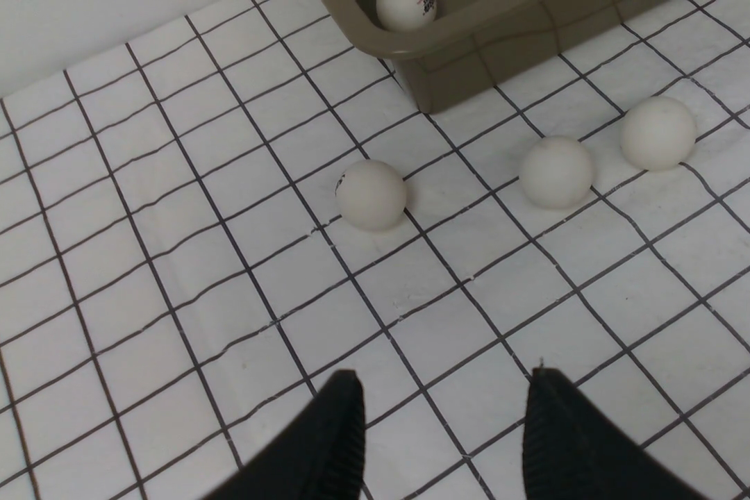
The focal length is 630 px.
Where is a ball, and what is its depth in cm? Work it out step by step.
Pixel: (660, 130)
Opposite edges: (621, 133), (697, 133)
Size in the image = 697 − 621 = 76 px
Real size ≈ 4.0 cm
Distance = focal length × real size / size in the image = 630 × 4.0 / 76 = 33.2 cm
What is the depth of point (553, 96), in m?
0.395
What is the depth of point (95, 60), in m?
0.456
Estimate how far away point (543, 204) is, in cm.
34.8
